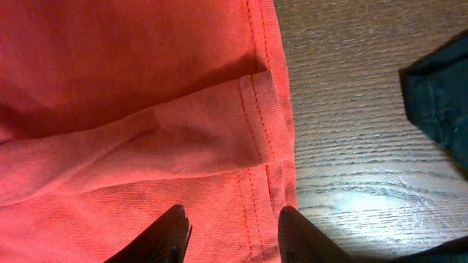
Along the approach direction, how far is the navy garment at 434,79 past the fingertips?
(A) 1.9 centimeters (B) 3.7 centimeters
B

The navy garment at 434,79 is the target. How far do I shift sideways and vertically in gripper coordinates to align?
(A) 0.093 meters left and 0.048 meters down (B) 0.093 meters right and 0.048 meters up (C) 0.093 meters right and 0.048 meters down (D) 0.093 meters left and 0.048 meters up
B

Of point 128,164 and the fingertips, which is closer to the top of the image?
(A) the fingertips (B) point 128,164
B

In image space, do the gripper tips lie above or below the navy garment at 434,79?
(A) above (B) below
B

